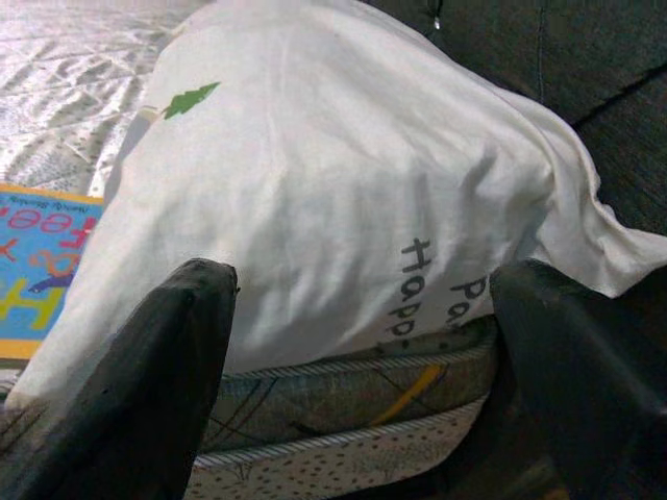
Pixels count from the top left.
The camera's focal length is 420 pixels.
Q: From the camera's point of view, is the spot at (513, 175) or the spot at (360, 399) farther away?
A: the spot at (360, 399)
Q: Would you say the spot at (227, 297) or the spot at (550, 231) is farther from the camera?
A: the spot at (550, 231)
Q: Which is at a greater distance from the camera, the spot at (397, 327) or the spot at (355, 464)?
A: the spot at (355, 464)
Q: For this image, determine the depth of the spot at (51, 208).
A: 40.1 cm
